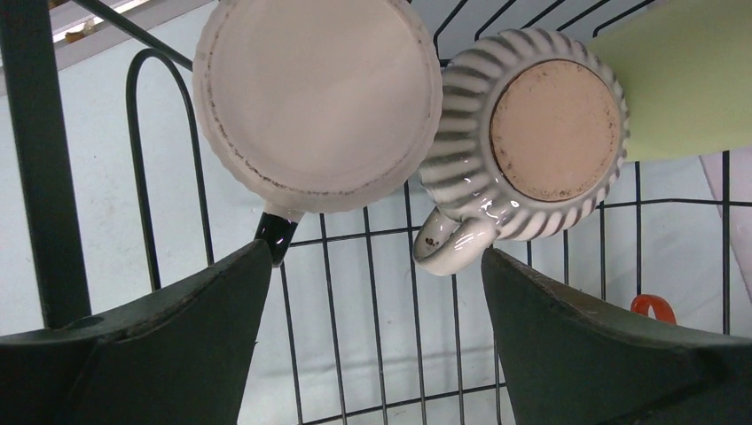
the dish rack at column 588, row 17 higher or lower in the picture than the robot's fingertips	higher
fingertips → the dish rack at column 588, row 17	0.237 m
